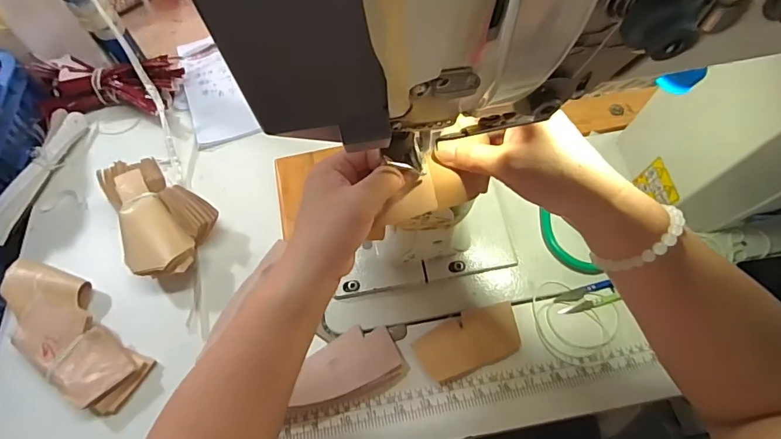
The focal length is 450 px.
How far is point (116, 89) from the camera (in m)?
0.598
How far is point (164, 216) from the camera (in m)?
0.478
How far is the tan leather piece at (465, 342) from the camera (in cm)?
45.2
